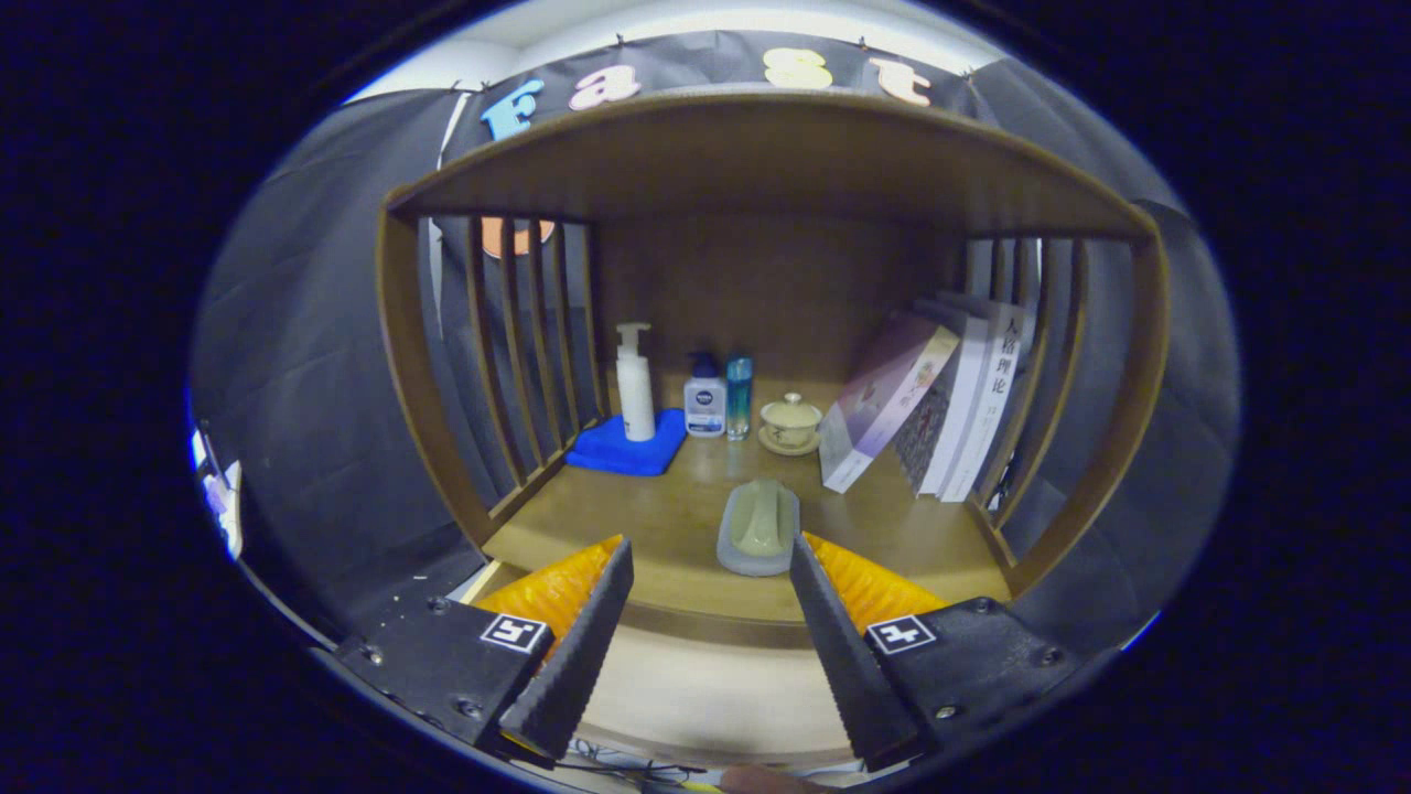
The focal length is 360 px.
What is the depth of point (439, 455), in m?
0.239
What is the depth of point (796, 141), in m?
0.156
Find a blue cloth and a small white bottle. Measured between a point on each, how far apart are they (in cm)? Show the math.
Blue cloth: at (604, 453), depth ≈ 44.5 cm
Small white bottle: at (702, 404), depth ≈ 50.3 cm
Gap across the image ≈ 14.7 cm
Depth gap = 50.3 - 44.5 = 5.8 cm
Total distance = √(gap across the image² + depth gap²) = √(14.7² + 5.8²) = 15.8 cm
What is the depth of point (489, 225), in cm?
72.6
